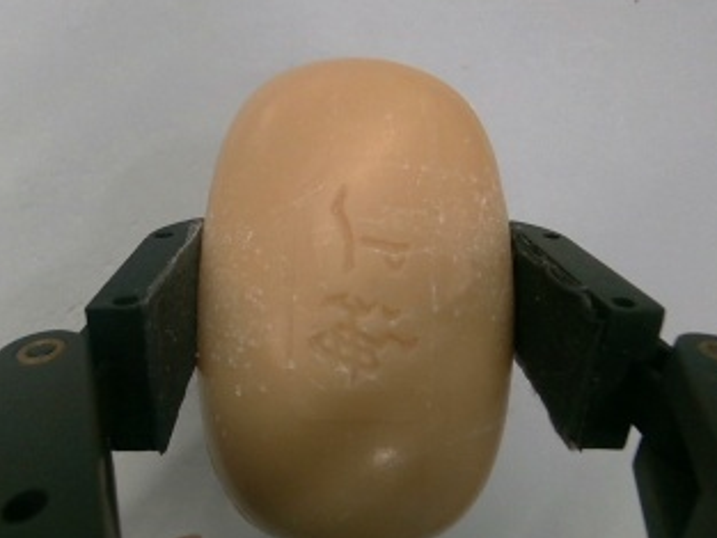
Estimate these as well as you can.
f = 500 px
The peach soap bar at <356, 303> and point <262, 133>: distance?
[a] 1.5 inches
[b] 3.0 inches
[a] 1.5 inches

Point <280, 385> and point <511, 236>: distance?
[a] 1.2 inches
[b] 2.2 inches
[b] 2.2 inches

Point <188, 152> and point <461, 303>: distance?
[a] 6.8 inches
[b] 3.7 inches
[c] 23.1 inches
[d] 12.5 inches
[b] 3.7 inches

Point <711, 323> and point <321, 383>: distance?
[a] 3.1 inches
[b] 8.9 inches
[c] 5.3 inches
[c] 5.3 inches

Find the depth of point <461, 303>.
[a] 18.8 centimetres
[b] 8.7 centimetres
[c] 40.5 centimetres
[b] 8.7 centimetres

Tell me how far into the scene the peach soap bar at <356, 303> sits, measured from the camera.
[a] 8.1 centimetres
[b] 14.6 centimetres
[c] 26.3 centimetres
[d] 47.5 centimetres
[a] 8.1 centimetres

